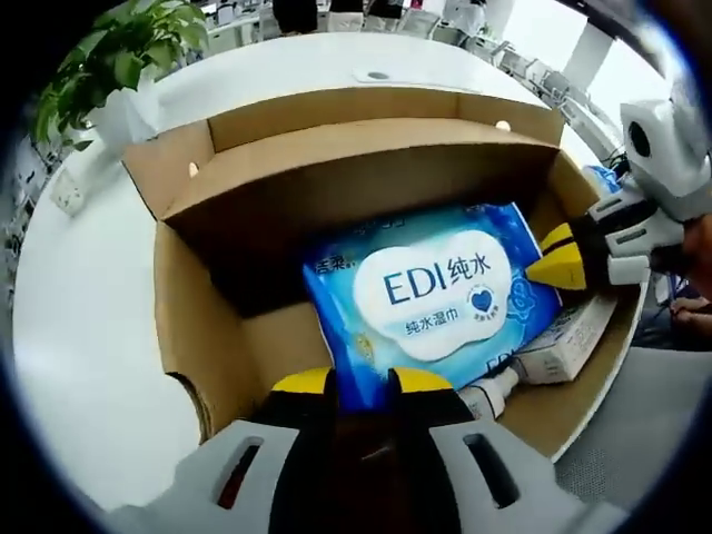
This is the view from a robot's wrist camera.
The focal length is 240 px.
Which sits further from the lens, the blue wipes pack at pixel x=434, y=294 or the open shoe box at pixel x=190, y=323? -> The blue wipes pack.
Based on this photo, what's the distance between the open shoe box at pixel x=190, y=323 and the white tube at pixel x=495, y=389? (in metres) -> 0.163m.
Depth-wise, the surface at x=450, y=317 or the surface at x=498, y=85: which comes first? -> The surface at x=450, y=317.
